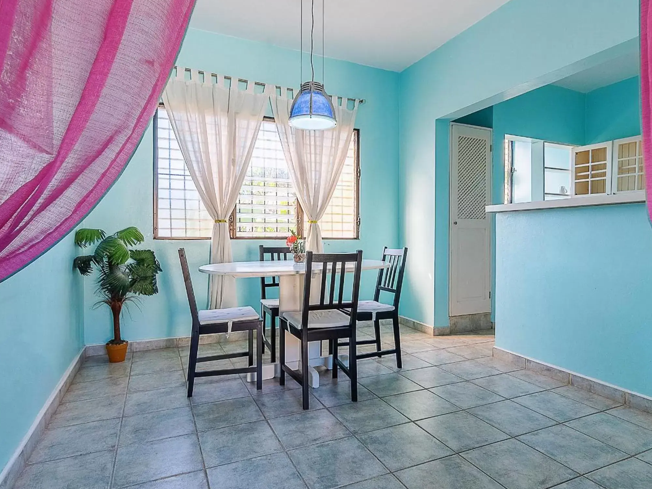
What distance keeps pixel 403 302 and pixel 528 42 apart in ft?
9.46

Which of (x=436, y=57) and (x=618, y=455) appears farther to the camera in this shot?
(x=436, y=57)

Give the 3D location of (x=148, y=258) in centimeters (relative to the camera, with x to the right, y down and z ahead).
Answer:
(-145, 11, 346)

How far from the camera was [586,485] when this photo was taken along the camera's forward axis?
5.41ft

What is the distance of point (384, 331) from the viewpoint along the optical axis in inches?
175

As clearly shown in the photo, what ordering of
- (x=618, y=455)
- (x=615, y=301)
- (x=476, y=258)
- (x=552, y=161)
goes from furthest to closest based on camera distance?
(x=552, y=161)
(x=476, y=258)
(x=615, y=301)
(x=618, y=455)

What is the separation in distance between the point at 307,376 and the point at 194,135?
2.52 m

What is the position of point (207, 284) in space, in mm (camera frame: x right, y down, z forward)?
(-1138, 386, 4050)

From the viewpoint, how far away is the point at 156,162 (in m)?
3.90

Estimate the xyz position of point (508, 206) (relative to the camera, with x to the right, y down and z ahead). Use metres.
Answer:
(1.45, -0.30, 3.22)

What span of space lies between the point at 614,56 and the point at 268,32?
2899mm

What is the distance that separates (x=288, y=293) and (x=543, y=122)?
4.11m

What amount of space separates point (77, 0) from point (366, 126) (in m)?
4.29

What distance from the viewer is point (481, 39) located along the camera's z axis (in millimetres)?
3666

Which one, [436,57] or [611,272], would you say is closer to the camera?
[611,272]

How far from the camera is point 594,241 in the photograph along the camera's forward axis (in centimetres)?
260

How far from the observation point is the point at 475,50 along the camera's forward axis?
3.73m

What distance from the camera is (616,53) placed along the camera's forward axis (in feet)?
8.66

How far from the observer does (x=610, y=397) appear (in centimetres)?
252

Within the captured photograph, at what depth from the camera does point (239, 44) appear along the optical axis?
4129mm

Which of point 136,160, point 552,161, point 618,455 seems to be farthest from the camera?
point 552,161

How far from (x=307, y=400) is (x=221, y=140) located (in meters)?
2.58

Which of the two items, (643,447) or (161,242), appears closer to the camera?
(643,447)
